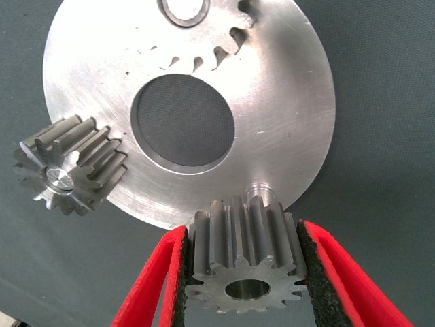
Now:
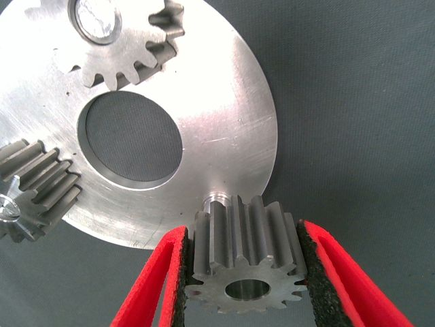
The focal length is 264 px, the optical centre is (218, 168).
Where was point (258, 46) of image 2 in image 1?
[329, 40]
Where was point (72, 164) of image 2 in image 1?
[121, 143]
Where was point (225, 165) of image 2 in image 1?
[275, 157]
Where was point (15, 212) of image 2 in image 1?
[68, 185]
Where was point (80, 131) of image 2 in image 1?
[133, 111]
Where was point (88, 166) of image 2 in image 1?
[136, 146]
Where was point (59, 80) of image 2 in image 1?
[121, 58]
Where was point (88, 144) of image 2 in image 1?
[137, 125]
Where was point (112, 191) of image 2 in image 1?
[156, 173]
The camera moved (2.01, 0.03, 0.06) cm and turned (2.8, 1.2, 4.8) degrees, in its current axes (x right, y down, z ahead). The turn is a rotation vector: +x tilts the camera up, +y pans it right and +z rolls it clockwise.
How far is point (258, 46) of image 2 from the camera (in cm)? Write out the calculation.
In image 1: (329, 40)
Lens distortion: small
Without the rotation = (329, 40) rotated by (-2.8, -1.2, -4.8) degrees = (310, 48)
Disparity in x = 310 - 258 = 52 px
Pixels from centre = 310 - 218 = 92 px
Depth = (focal length * move right - pixels from centre * move ahead) / disparity = (264 * 2.01 - 92 * 0.06) / 52 = (530.64 - 5.52) / 52 = 525.12 / 52 = 10.1 cm
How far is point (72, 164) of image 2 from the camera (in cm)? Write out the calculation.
In image 1: (121, 143)
Lens distortion: small
Without the rotation = (121, 143) rotated by (-2.8, -1.2, -4.8) degrees = (114, 164)
Disparity in x = 114 - 72 = 42 px
Pixels from centre = 114 - 218 = -104 px
Depth = (focal length * move right - pixels from centre * move ahead) / disparity = (264 * 2.01 - (-104) * 0.06) / 42 = (530.64 - (-6.24)) / 42 = 536.88 / 42 = 12.8 cm
